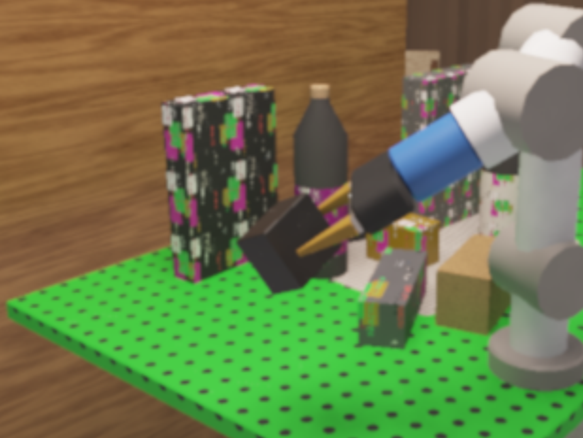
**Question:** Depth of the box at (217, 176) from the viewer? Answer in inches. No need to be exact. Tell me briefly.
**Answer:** It's roughly 54 inches from the lens.

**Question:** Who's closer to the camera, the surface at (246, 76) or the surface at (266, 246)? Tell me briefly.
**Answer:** The surface at (266, 246), by the look of it.

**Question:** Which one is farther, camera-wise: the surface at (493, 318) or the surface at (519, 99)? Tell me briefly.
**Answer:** The surface at (493, 318) is further away.

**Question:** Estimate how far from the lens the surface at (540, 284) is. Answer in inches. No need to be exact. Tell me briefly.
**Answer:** 39 inches or so.

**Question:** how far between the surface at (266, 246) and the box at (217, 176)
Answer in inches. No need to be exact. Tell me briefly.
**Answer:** I'd say 21 inches.

